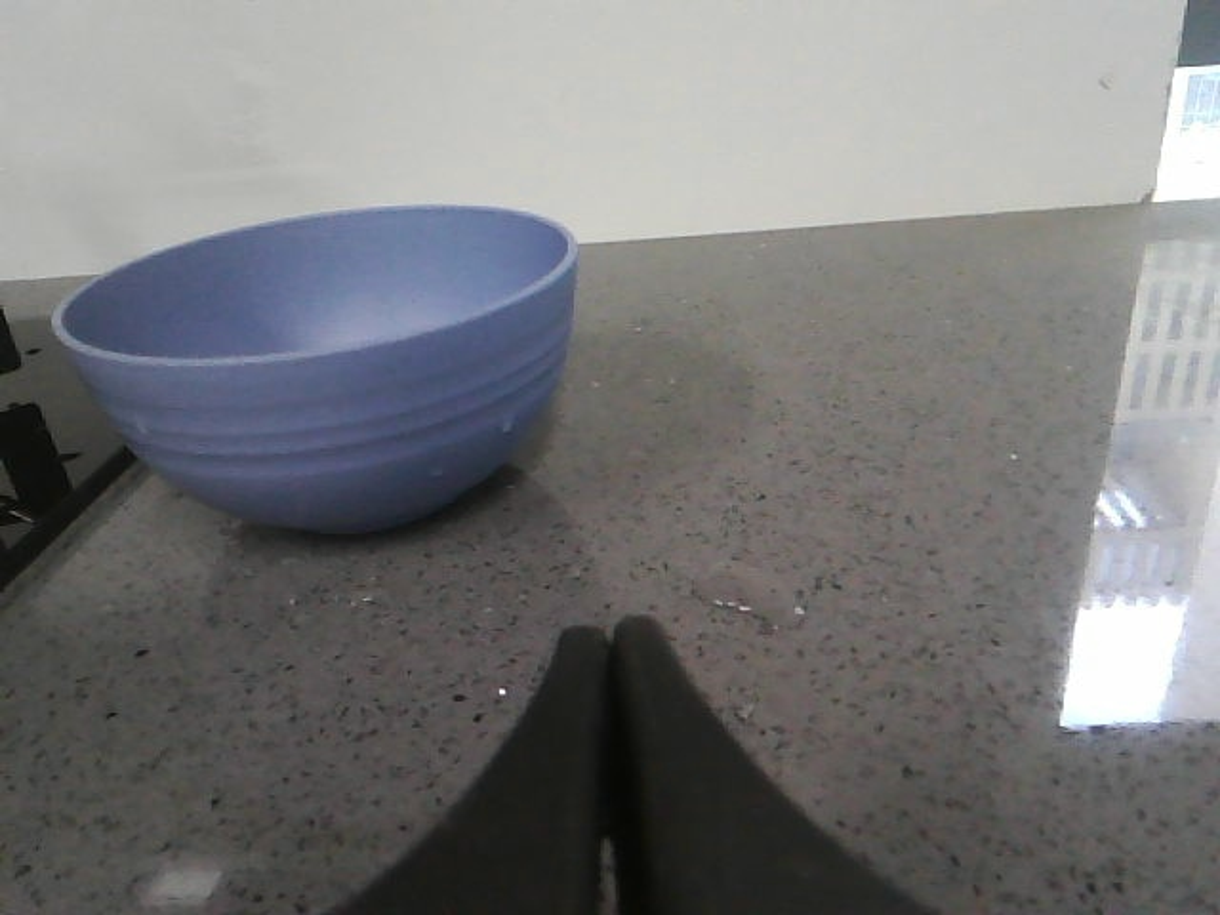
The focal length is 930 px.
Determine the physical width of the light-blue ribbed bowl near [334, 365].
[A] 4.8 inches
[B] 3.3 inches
[A] 4.8 inches
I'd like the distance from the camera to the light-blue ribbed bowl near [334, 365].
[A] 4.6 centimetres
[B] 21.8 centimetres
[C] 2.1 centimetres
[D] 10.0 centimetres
[B] 21.8 centimetres
